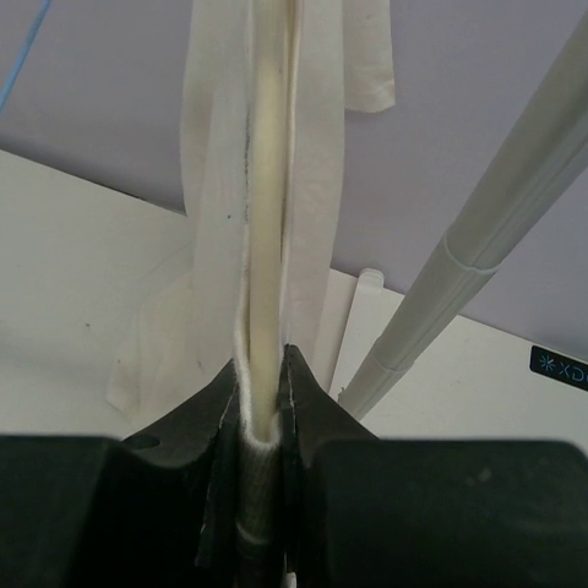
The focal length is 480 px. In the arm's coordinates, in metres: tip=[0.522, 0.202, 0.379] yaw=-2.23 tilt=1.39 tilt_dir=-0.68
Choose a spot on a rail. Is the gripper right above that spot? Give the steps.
Rail: at (511, 208)
Where the gripper would land: (242, 495)
Gap right in the image ≈ 0.067 m
Gap up in the image ≈ 0.036 m
Image right, in the arm's axes = (cos(yaw), sin(yaw)) = (cos(-2.23), sin(-2.23)) = (-0.612, -0.790)
Image up, in the arm's axes = (-sin(yaw), cos(yaw)) = (0.790, -0.612)
Move = gap right × image right + gap up × image up = 0.067 × (-0.612, -0.790) + 0.036 × (0.790, -0.612) = (-0.013, -0.075) m
Goal = tip + move = (0.522, 0.202) + (-0.013, -0.075) = (0.509, 0.127) m
Distance to move = √((-0.013)² + (-0.075)²) = 0.076 m
Lined up (within 0.02 m)? 0.076 ≥ 0.02, so no
